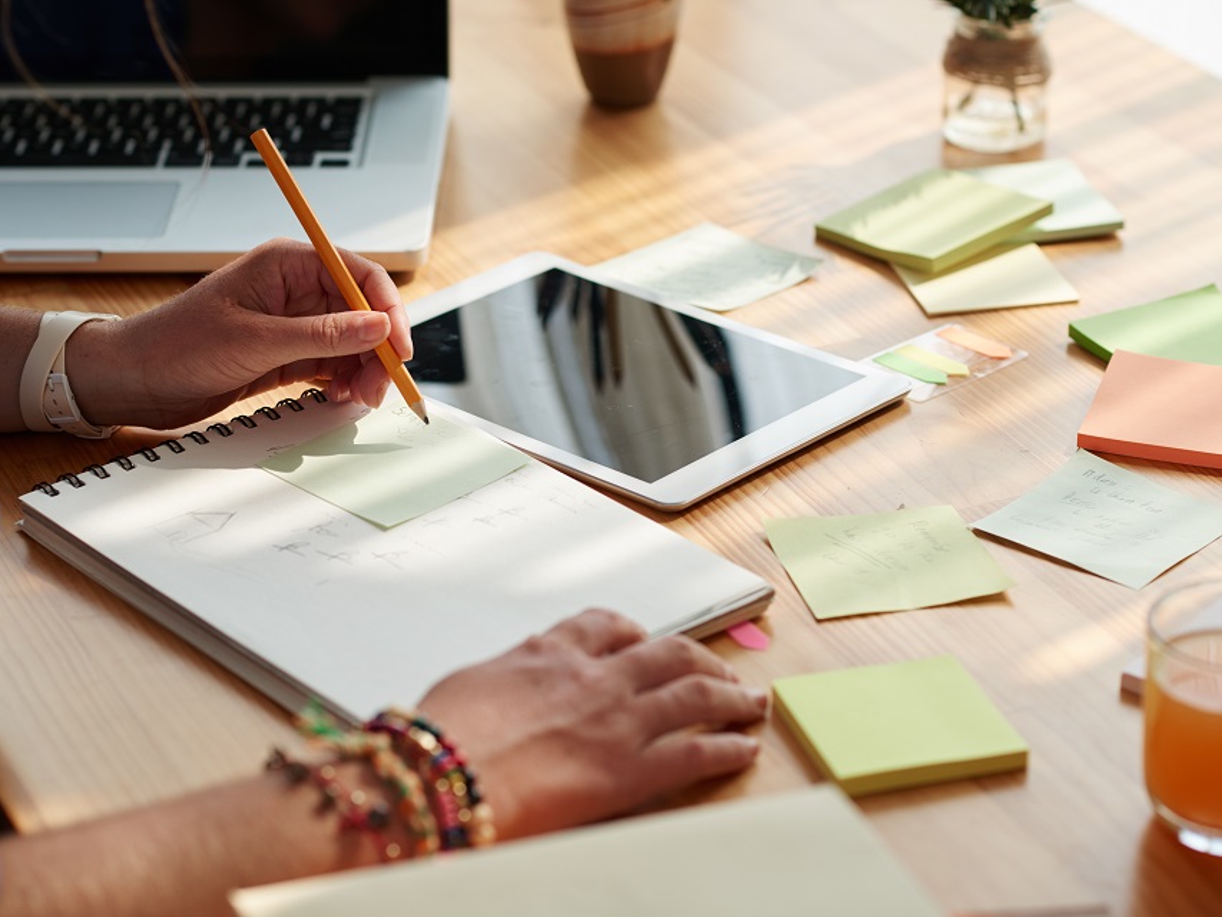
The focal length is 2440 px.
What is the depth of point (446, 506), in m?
1.010
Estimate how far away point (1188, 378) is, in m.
1.104
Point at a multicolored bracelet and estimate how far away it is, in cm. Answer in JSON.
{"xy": [403, 774], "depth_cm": 84.1}
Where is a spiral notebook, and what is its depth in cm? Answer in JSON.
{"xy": [357, 569], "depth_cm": 96.8}
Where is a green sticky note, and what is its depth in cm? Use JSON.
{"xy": [394, 466], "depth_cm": 103.9}
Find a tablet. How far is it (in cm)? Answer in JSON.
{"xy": [631, 381], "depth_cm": 111.4}
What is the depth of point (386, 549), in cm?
98.1
